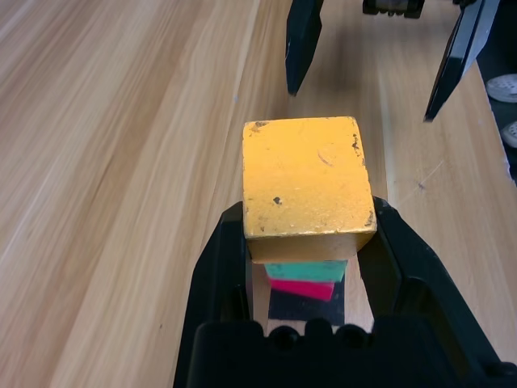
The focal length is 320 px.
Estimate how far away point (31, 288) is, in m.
0.24
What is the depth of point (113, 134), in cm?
31.0
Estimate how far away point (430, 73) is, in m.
0.29
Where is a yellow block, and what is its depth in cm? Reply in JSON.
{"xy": [309, 212], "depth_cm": 9.3}
